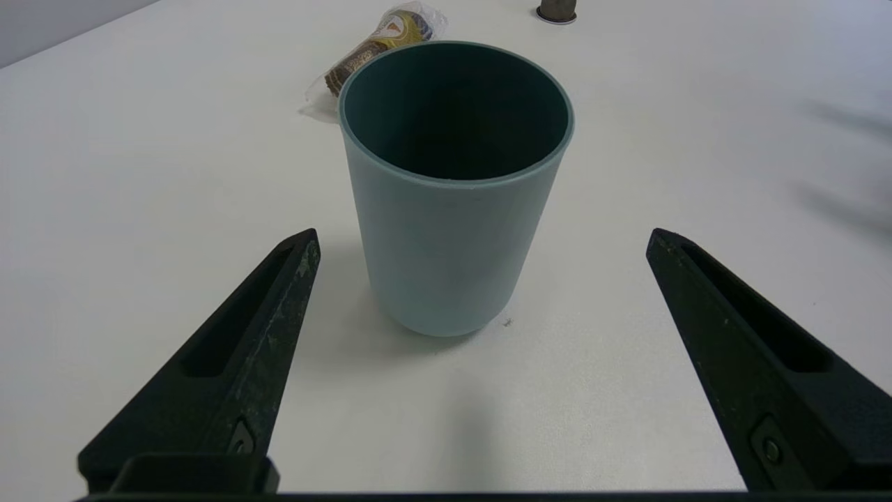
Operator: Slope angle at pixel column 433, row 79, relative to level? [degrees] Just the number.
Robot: 88
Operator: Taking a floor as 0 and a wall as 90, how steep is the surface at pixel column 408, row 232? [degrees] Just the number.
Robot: 86
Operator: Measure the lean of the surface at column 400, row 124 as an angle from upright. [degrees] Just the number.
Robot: 3
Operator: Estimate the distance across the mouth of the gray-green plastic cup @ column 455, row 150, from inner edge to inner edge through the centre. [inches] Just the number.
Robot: 2.7
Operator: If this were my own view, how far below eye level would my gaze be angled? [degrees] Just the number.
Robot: 53
